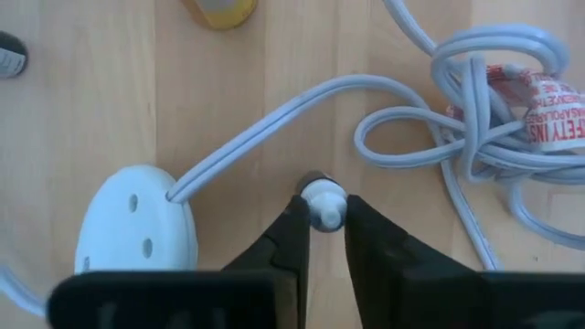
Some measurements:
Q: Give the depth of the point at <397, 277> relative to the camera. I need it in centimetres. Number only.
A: 6.2
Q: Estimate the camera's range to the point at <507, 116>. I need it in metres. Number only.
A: 0.104
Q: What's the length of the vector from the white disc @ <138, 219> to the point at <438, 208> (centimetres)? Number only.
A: 13.1
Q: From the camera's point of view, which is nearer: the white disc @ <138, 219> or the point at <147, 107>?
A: white disc @ <138, 219>
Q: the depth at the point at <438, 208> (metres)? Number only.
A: 0.144
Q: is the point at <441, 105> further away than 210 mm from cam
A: no
